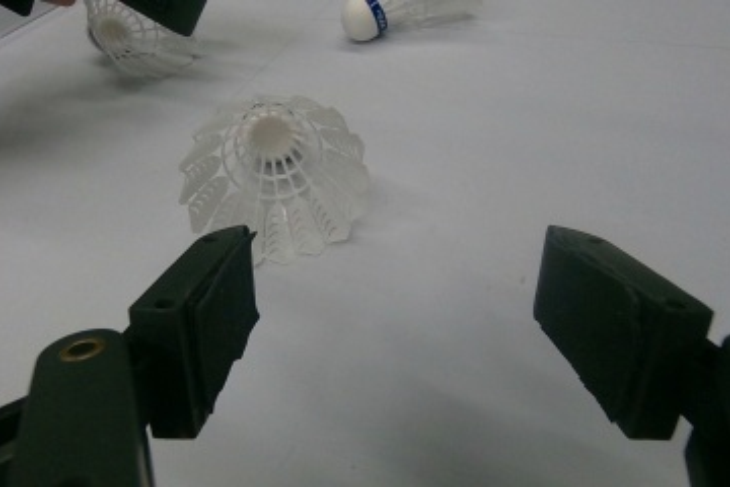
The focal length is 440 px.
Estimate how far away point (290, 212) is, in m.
0.169
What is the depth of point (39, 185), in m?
0.218
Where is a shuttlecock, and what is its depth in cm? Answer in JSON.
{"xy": [272, 147], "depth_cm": 16.2}
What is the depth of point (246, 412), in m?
0.129
